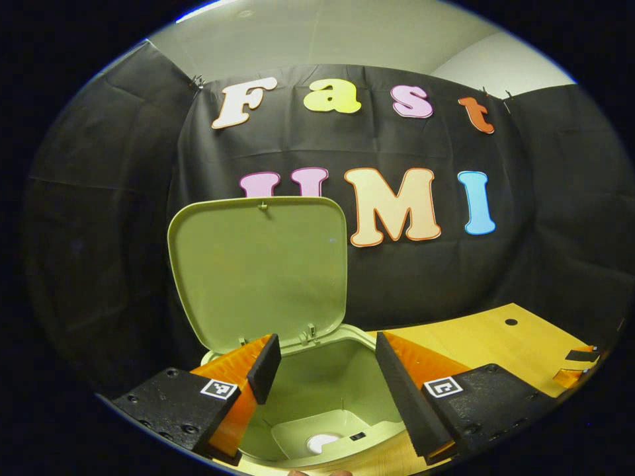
Length of the straight line joining the spot at x=410, y=124 and the spot at x=417, y=378 in inches? Format: JSON

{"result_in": 33.5}

Length of the straight line joining the spot at x=239, y=219 and the spot at x=383, y=288 in inches? Format: JSON

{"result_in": 24.6}

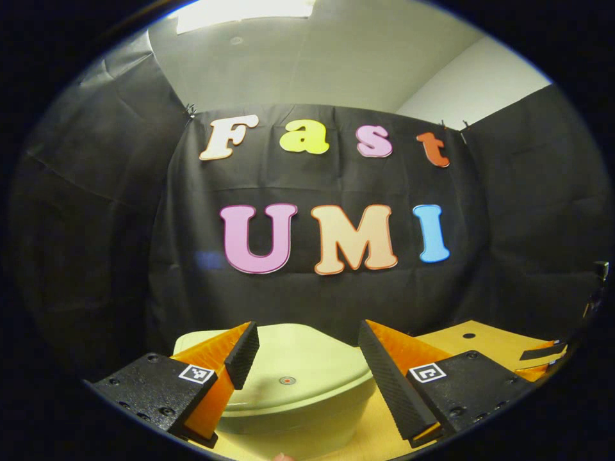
Length of the straight line joining the spot at x=446, y=115 and the spot at x=434, y=352 in inches? Format: JSON

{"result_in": 66.5}

Length of the straight line joining the spot at x=163, y=250 and the spot at x=474, y=202 in inches? Format: JSON

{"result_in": 56.8}

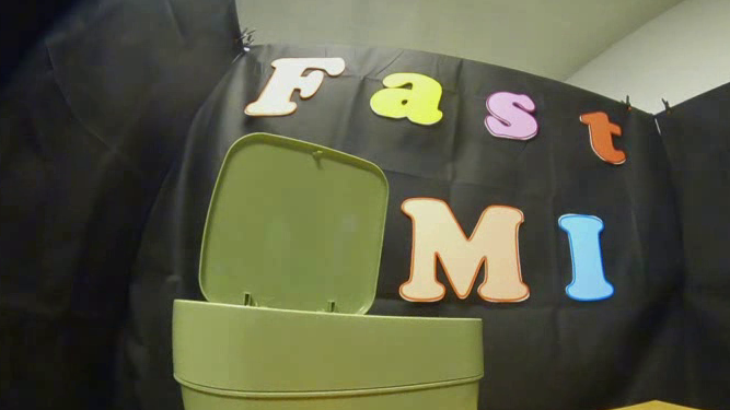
Length of the straight line joining the spot at x=544, y=198 and the spot at x=544, y=94 in inches? Format: JSON

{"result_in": 18.5}

Length of the straight line joining the spot at x=468, y=246 and the spot at x=727, y=299 in inches? Format: JSON

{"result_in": 30.5}

